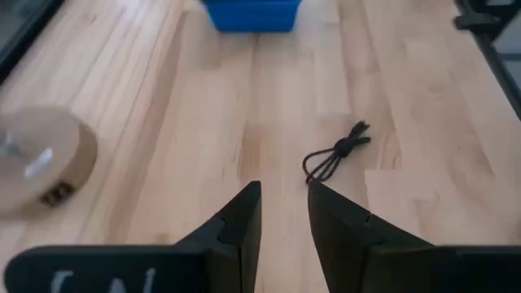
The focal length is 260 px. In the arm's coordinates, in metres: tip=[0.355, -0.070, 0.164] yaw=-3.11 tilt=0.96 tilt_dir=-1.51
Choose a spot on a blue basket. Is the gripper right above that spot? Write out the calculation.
Blue basket: pixel (254, 15)
Spot straight below the gripper: (281, 272)
Offset right in the image ≈ -0.027 m
Offset up in the image ≈ 0.348 m
Image right, in the arm's axes = (cos(yaw), sin(yaw)) = (cos(-3.11), sin(-3.11)) = (-1.000, -0.032)
Image up, in the arm's axes = (-sin(yaw), cos(yaw)) = (0.032, -1.000)
Move = offset right × image right + offset up × image up = -0.027 × (-1.000, -0.032) + 0.348 × (0.032, -1.000) = (0.038, -0.347) m
Target = tip + move = (0.355, -0.070) + (0.038, -0.347) = (0.393, -0.417) m
Distance to move = √(0.038² + (-0.347)²) = 0.349 m
Lined up (within 0.02 m)? 0.349 ≥ 0.02, so no
